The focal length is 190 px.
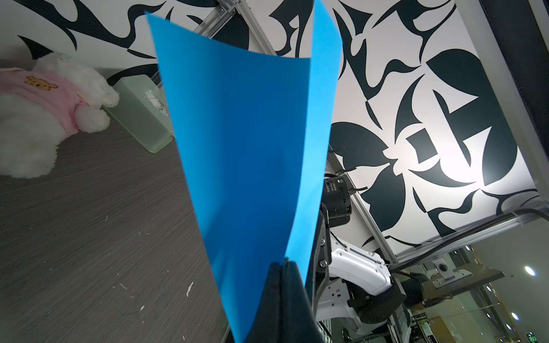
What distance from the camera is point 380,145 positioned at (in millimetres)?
650

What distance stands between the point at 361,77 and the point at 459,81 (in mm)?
277

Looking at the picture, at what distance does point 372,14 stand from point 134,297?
906mm

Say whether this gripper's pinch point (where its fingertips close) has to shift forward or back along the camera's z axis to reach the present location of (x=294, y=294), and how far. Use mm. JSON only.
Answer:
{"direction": "back", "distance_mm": 24}

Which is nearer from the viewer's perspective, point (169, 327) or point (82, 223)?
point (82, 223)

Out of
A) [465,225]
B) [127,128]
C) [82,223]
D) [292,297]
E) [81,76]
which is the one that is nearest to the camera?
[292,297]

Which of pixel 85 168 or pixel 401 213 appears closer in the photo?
pixel 85 168

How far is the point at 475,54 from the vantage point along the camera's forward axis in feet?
1.785

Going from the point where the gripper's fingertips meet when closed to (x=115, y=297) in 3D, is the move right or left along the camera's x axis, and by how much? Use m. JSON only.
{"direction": "left", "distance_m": 0.316}

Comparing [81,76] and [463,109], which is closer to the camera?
[81,76]

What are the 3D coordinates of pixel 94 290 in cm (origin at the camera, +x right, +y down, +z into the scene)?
(-33.9, 21.5, 34.9)

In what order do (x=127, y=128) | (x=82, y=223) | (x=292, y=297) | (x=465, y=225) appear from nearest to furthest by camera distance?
1. (x=292, y=297)
2. (x=82, y=223)
3. (x=127, y=128)
4. (x=465, y=225)

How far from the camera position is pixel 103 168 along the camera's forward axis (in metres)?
0.460

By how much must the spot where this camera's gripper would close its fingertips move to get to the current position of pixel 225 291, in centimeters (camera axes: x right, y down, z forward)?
(-3.5, 2.5, 2.7)

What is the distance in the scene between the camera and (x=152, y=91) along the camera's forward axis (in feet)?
1.933

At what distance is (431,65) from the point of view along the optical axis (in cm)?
57.1

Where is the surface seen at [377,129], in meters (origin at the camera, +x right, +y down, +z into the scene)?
(0.329, -0.113, 0.640)

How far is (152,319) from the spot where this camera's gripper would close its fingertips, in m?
0.477

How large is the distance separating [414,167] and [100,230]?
873 mm

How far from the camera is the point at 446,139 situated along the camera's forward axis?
0.607 meters

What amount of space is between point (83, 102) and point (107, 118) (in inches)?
2.56

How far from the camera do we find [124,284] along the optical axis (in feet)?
1.273

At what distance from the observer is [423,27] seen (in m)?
0.554

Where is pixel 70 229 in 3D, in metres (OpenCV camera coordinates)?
(-0.395, 0.114, 0.361)

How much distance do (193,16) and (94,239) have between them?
619 mm

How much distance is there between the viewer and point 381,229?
71.4 cm

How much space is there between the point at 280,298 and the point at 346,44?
2.290ft
